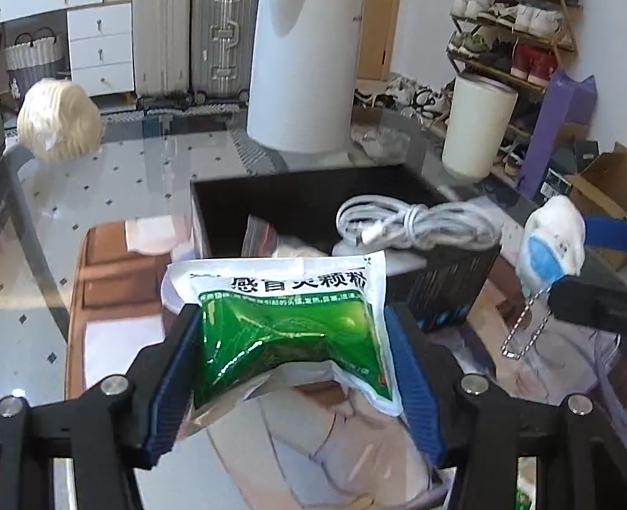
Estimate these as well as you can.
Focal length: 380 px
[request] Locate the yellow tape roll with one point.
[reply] Not found.
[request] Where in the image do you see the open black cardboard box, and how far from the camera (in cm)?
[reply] 447,284, 21.9 centimetres
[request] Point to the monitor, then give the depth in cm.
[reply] Not in frame.
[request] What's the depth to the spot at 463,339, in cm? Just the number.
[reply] 25.6
